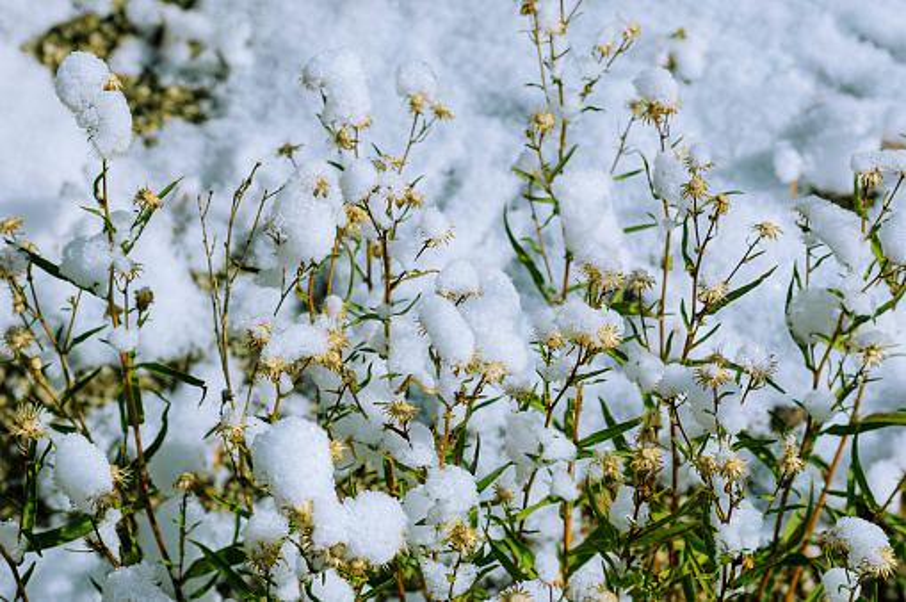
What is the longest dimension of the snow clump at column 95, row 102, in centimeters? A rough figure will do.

The physical length of the snow clump at column 95, row 102 comes to roughly 5 centimeters.

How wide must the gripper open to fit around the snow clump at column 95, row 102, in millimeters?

The width of the snow clump at column 95, row 102 is 24 millimeters.

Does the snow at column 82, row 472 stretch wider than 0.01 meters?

Yes

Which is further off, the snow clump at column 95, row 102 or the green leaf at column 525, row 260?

Out of the snow clump at column 95, row 102 and the green leaf at column 525, row 260, the one further from the camera is the green leaf.

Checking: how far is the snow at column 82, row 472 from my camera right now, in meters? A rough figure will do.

The distance between the lens and the snow at column 82, row 472 is 0.54 meters.

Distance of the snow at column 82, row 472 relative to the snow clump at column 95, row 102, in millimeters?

The actual distance between the snow clump at column 95, row 102 and the snow at column 82, row 472 is close to 163 millimeters.

